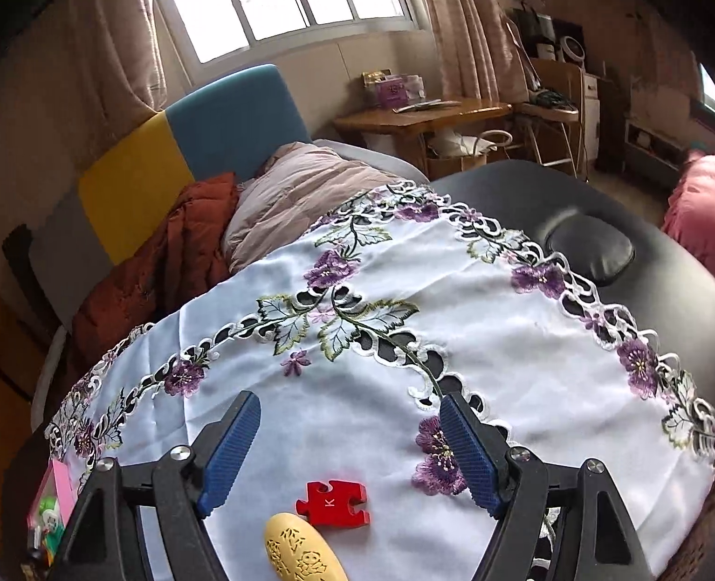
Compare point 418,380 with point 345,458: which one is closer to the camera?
Point 345,458.
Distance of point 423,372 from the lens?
213 mm.
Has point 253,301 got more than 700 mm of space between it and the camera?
Nope.
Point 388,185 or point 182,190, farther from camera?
Point 182,190.
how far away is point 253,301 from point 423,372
217 mm.
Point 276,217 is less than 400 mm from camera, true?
Nope.
